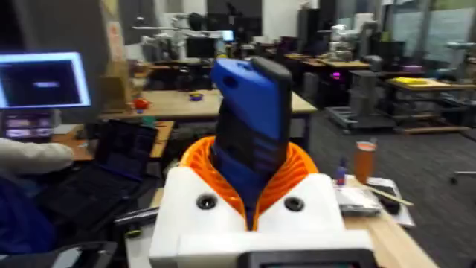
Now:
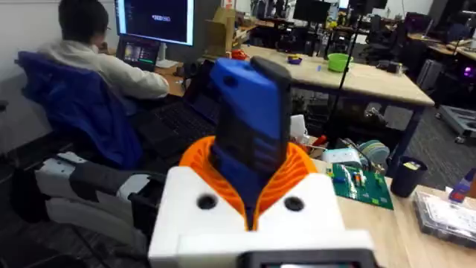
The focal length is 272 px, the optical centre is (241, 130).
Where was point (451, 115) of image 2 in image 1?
[334, 114]
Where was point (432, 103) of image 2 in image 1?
[314, 109]
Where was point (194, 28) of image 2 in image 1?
[88, 88]
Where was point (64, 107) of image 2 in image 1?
out of view
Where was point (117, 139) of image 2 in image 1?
[21, 226]
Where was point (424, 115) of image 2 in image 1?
[313, 120]
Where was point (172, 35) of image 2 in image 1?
[65, 99]
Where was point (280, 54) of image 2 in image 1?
[181, 94]
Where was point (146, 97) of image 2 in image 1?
[48, 170]
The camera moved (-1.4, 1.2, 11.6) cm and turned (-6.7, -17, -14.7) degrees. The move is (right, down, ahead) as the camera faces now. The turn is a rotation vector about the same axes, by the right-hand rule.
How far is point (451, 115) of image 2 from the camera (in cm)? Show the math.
Same point in image 1: (334, 114)
Lens distortion: small
Corrected for the turn = (334, 114) rotated by (6.7, 17, 14.7) degrees = (444, 117)
Parallax in x = 444 - 451 = -7 px, too small to triangulate
Estimated depth ≈ 396.6 cm
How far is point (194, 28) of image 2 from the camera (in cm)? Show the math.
Same point in image 1: (88, 88)
Lens distortion: small
Corrected for the turn = (88, 88) rotated by (6.7, 17, 14.7) degrees = (196, 36)
Parallax in y = 36 - 28 = 8 px, too small to triangulate
Estimated depth ≈ 185.6 cm
